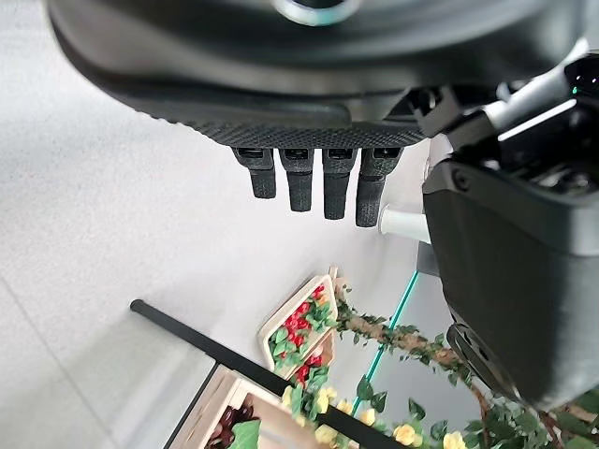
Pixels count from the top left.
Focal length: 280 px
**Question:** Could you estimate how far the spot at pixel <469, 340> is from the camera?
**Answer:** Roughly 9.4 centimetres from the viewpoint.

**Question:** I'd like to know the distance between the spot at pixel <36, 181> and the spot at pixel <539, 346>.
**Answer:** Around 74.2 centimetres.

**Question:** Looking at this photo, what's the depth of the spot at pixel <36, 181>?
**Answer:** 52.6 centimetres, roughly.

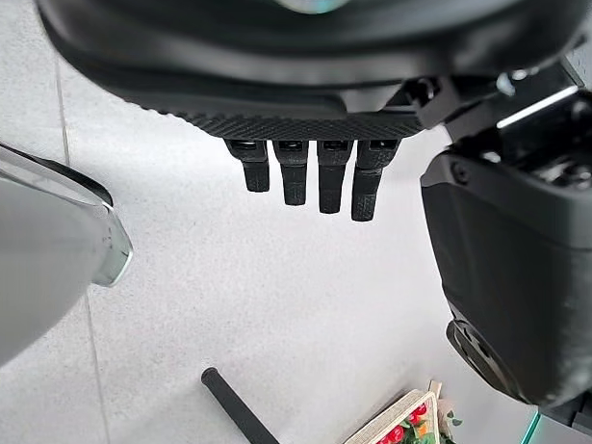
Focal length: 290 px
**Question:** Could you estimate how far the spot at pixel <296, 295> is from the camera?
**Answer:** Roughly 73.5 centimetres from the viewpoint.

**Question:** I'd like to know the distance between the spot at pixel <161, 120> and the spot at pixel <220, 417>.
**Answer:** Around 61.2 centimetres.

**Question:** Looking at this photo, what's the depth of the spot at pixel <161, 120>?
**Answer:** 51.6 centimetres, roughly.

